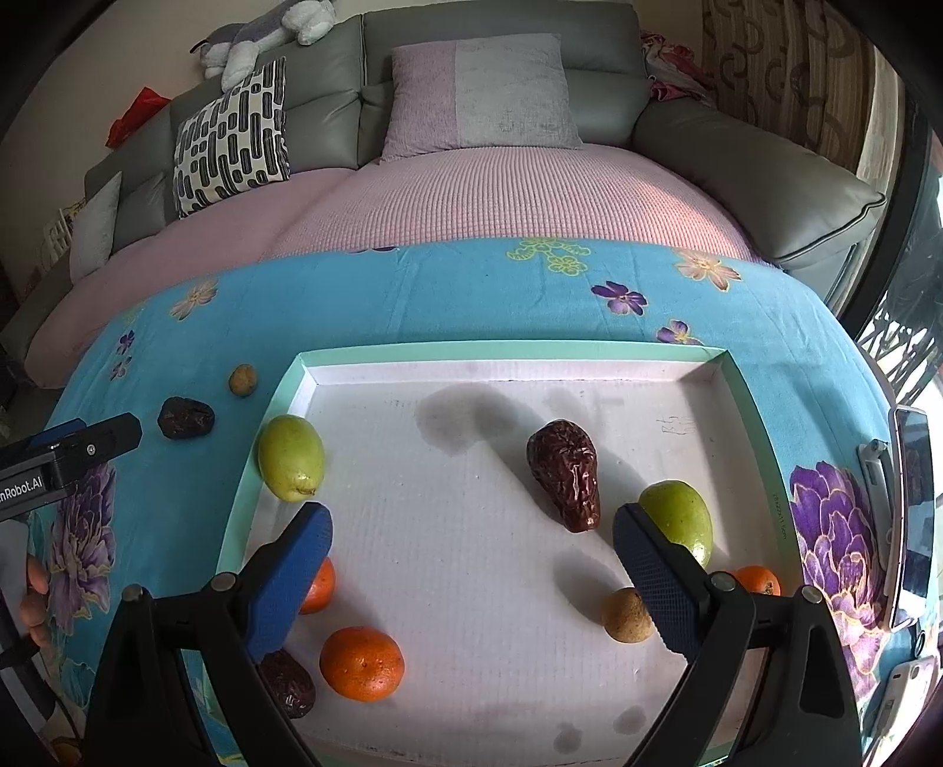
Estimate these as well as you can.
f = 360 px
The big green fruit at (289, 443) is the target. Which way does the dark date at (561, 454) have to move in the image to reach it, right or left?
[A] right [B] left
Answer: B
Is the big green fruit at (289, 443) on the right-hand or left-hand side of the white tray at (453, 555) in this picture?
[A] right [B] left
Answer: B
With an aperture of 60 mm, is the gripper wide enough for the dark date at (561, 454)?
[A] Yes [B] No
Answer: A
